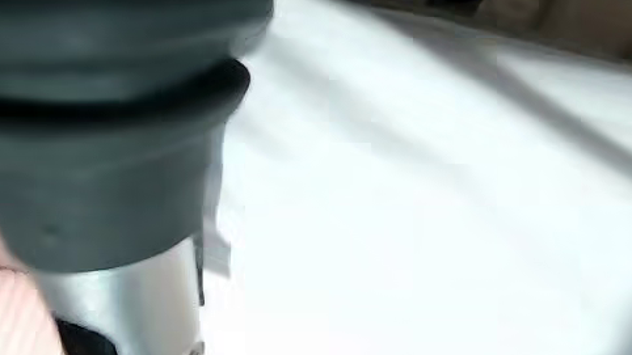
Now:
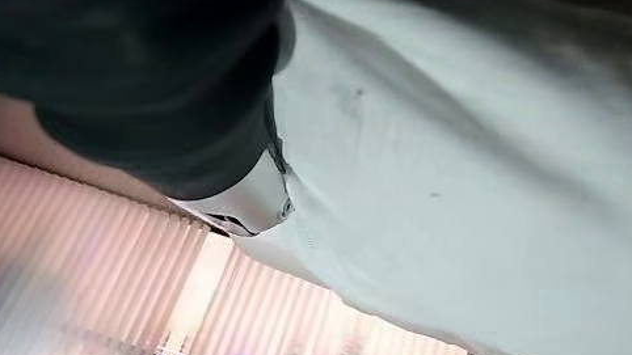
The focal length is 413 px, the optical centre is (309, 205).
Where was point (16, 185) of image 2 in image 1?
out of view
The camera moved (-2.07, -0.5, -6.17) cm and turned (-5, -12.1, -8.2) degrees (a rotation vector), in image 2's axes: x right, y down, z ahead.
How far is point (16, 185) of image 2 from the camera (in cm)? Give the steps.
In image 1: out of view, so can't triangulate
Estimated depth ≈ 174.3 cm
